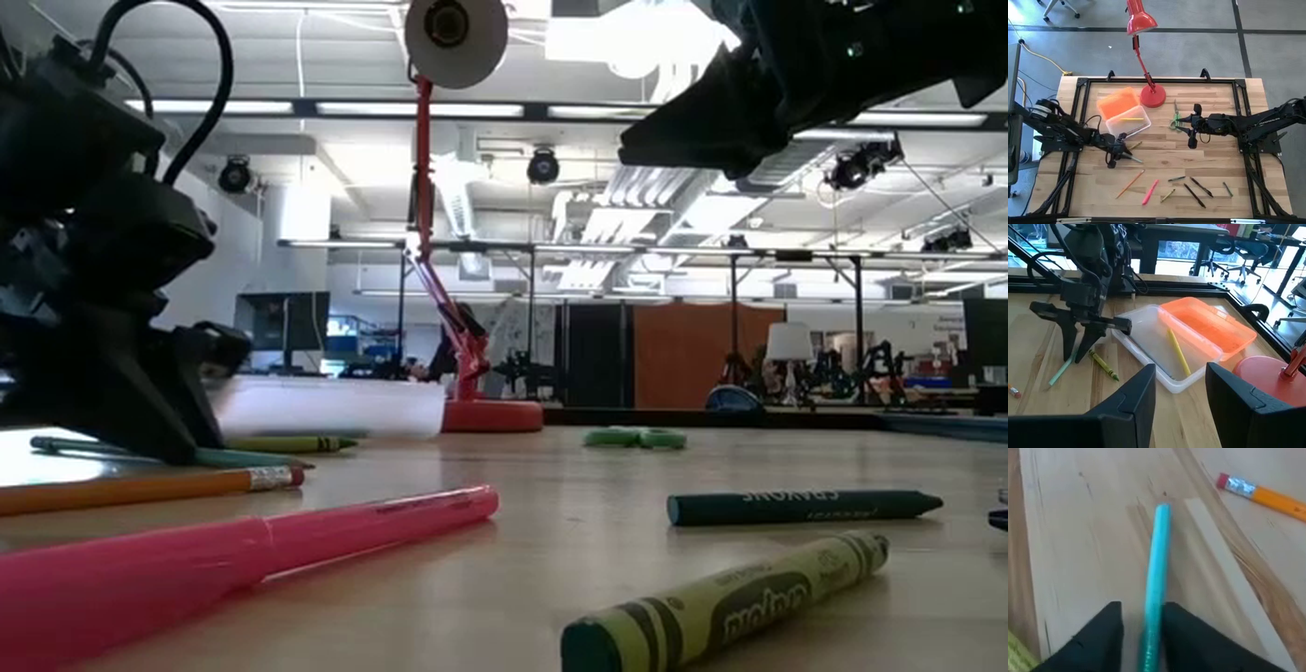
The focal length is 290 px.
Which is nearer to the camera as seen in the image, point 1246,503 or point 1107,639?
point 1107,639

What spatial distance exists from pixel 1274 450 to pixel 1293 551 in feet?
0.241

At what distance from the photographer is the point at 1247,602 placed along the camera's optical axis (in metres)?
0.121

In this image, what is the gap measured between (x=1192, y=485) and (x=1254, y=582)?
0.199 feet

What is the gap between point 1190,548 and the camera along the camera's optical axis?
13.2cm

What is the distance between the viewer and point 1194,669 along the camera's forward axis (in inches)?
2.91

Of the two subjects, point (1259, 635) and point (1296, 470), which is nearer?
point (1259, 635)

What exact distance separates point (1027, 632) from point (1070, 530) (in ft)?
0.164

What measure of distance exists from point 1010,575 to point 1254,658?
3.73 inches

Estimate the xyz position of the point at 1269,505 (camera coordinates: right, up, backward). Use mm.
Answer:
(54, 26, -151)

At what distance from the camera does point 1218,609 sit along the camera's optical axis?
0.385 feet

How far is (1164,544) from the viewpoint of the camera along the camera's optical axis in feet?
0.405

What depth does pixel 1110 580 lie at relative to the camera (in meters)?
0.119

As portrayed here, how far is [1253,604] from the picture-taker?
121 mm

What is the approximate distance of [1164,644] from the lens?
10.2cm

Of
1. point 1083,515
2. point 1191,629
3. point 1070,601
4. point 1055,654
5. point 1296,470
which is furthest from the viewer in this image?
point 1296,470

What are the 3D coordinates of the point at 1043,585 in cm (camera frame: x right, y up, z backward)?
(-4.6, -1.0, -11.4)

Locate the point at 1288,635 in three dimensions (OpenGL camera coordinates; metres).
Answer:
(0.048, -0.028, -0.115)

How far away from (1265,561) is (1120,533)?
0.211 ft

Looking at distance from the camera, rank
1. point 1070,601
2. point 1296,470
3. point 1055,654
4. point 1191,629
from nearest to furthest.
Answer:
point 1055,654 < point 1191,629 < point 1070,601 < point 1296,470

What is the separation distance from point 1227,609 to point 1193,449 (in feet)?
0.330

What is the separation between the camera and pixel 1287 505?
150mm
